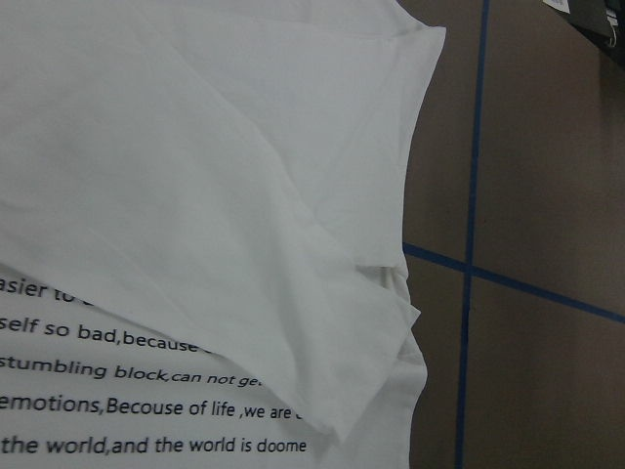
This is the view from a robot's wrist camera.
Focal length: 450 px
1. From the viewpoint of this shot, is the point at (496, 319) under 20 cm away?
No.
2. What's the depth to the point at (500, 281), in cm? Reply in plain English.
48.2 cm from the camera.
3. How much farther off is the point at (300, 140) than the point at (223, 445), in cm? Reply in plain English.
6.4 cm more distance.
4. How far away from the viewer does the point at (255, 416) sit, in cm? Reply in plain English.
The point at (255, 416) sits about 32.0 cm away.
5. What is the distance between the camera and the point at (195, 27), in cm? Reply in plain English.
Maybe 33.5 cm.
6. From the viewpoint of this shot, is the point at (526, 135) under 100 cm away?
Yes.
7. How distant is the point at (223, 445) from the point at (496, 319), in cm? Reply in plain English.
Roughly 30.4 cm in a straight line.
